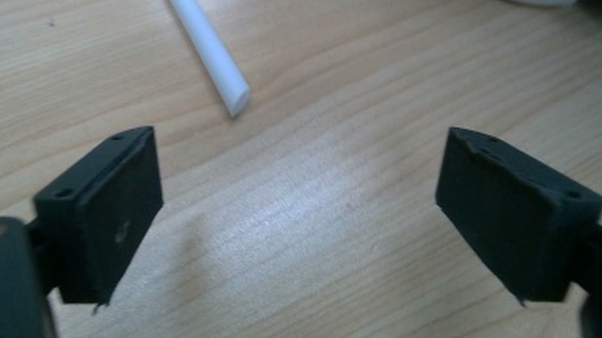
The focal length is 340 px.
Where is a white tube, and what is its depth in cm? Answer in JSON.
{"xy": [225, 74], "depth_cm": 14.5}
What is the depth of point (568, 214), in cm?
6.1
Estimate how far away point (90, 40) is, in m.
0.17
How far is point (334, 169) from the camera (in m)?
0.13
